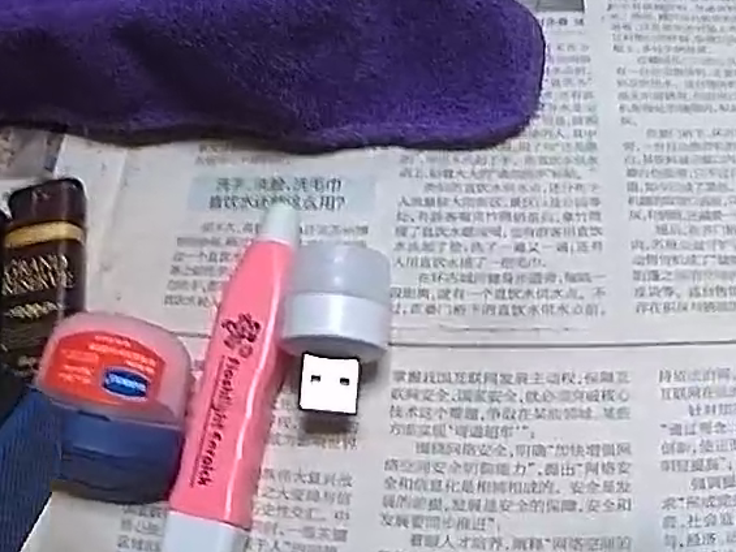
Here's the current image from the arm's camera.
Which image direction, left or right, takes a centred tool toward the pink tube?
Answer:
left
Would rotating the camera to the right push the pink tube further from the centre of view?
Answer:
yes
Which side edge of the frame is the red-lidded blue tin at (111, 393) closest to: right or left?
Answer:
left
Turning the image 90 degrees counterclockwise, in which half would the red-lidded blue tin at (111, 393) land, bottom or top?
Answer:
bottom
